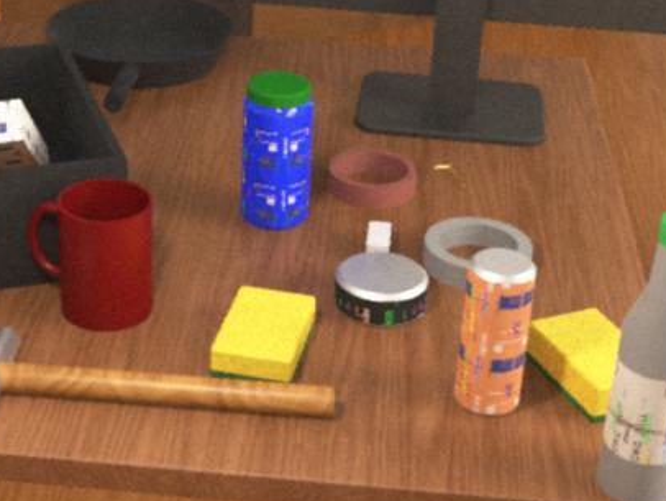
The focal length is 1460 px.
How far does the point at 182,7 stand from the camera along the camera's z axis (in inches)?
75.73

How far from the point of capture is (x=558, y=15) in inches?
66.30

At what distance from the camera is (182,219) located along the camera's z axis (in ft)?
4.887

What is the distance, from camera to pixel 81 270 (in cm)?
127.3

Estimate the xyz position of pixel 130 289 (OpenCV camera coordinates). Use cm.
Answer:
(-17.9, 3.5, 128.9)

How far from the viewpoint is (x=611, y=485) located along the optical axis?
1.142 meters

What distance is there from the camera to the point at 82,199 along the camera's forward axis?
1.316 m

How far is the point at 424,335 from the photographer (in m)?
1.326

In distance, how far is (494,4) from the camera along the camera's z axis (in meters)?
1.684

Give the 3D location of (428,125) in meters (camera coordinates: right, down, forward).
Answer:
(0.111, -0.144, 1.696)

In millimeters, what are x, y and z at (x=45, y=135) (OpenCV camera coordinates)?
(-320, -127, 1609)

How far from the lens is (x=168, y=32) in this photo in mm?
1927
